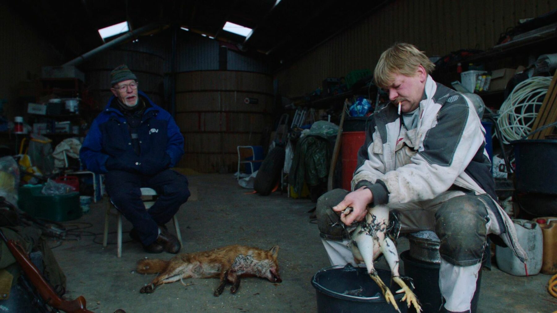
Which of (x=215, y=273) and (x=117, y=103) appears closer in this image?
(x=215, y=273)

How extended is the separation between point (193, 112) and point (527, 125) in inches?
342

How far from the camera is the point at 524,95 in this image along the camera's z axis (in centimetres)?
340

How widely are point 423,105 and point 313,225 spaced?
2429 millimetres

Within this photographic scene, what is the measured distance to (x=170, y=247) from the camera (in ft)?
9.53

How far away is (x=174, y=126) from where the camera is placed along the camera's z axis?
3.20m

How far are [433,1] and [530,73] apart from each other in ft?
7.60

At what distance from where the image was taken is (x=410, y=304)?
4.25 feet

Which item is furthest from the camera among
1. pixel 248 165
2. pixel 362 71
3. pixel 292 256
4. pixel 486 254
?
pixel 248 165

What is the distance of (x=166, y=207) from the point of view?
291cm

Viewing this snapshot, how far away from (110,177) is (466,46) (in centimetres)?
432

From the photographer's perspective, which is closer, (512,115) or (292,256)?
(292,256)

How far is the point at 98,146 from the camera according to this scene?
2.93 m

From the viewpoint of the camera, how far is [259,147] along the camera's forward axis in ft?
29.0

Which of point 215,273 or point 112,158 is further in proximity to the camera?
point 112,158

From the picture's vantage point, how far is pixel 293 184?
16.9 ft

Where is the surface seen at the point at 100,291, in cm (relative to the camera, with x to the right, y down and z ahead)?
(-99, 75, 219)

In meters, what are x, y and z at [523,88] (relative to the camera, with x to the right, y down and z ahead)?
(2.16, -0.60, 3.45)

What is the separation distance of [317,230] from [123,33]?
31.5ft

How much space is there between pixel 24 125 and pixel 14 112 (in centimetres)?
91

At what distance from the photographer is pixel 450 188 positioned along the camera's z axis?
1.57 meters

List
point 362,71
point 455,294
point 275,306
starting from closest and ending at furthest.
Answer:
point 455,294, point 275,306, point 362,71

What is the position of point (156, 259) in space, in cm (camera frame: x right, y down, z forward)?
(-79, 67, 253)
